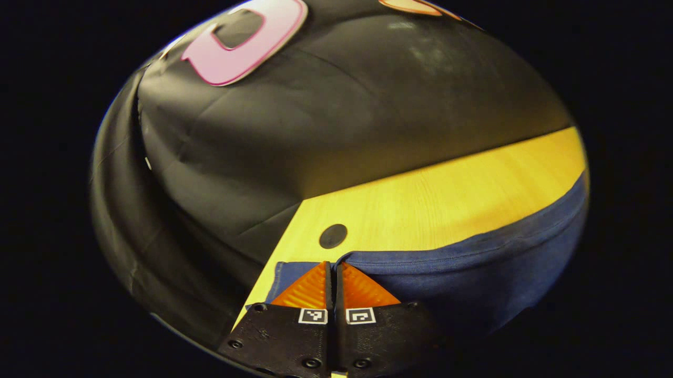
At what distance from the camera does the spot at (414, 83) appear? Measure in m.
approximately 0.178m
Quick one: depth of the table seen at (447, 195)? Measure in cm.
approximately 21.5cm
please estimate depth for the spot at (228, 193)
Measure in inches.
approximately 16.3in
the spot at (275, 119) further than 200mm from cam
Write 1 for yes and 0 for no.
1
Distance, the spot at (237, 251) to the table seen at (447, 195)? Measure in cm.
approximately 67.8cm
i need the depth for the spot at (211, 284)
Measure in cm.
approximately 38.5cm
